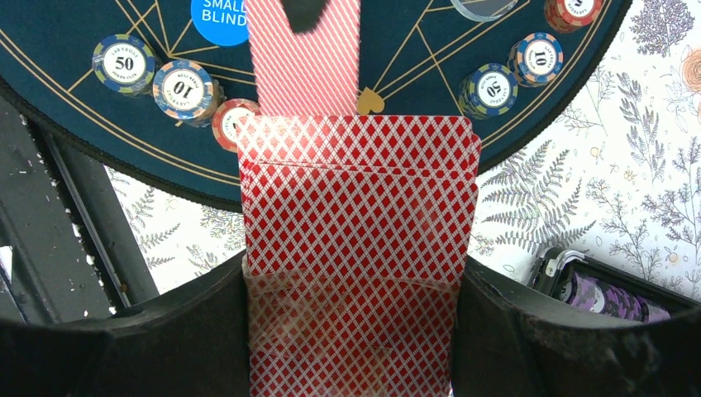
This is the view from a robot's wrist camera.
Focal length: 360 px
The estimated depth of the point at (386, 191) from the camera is 9.9 cm.
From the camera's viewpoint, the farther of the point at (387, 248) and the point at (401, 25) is the point at (401, 25).
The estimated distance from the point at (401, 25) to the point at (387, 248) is 24.5 cm.
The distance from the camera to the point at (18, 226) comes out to 27.1 cm.
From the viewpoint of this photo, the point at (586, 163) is 32.3 cm away.
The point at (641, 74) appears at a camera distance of 32.2 cm.
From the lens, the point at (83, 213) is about 28.2 cm away.
